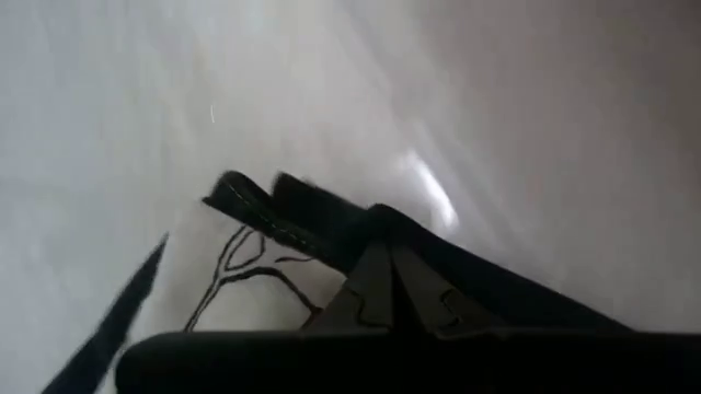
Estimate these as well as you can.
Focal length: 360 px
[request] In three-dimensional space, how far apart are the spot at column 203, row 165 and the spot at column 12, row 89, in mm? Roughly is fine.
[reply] Around 108 millimeters, point to point.
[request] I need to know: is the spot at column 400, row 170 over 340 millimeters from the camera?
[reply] No.
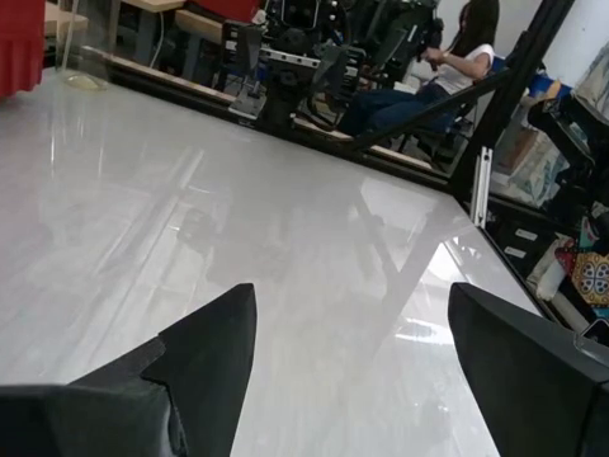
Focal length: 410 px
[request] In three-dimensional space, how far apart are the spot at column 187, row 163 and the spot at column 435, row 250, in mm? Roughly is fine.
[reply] Around 350 millimeters, point to point.
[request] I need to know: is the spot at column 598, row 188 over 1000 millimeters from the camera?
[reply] No.
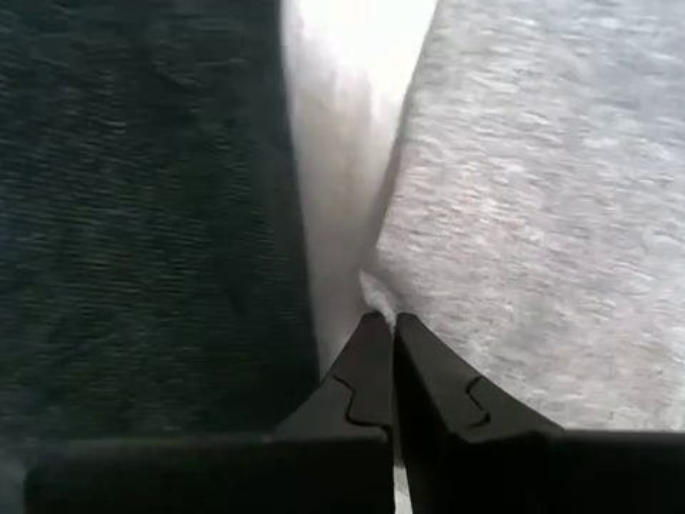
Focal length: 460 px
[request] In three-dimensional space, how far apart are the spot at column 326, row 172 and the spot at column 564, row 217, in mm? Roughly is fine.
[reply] Around 61 millimeters, point to point.
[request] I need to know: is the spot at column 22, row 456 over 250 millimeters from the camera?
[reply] No.
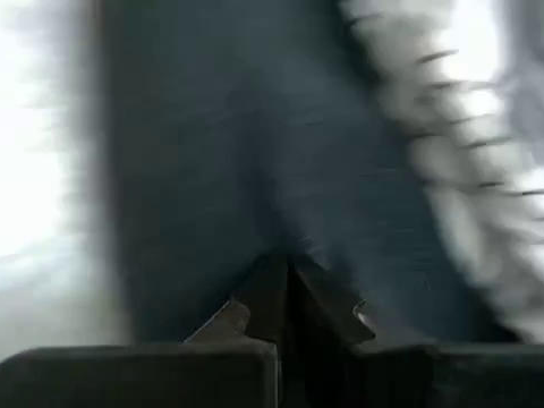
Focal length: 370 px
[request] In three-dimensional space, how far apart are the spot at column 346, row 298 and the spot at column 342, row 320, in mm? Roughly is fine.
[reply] Around 9 millimeters, point to point.
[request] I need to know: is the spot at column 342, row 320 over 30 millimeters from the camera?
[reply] Yes.
